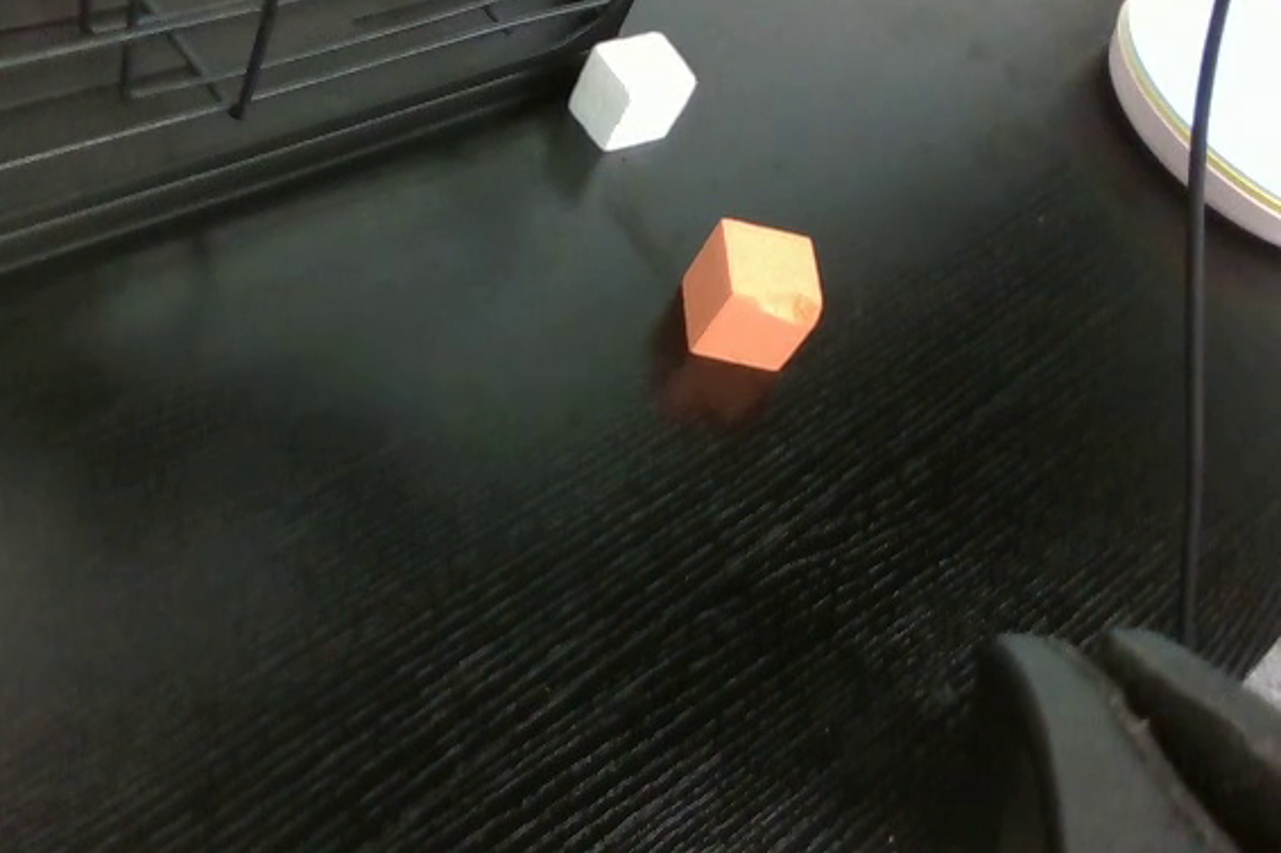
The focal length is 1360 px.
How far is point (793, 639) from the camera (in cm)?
43.9
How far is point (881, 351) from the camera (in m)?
0.54
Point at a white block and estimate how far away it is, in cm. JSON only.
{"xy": [634, 87], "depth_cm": 53.4}
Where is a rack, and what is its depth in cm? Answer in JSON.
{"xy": [71, 127], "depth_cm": 44.9}
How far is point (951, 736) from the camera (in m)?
0.44
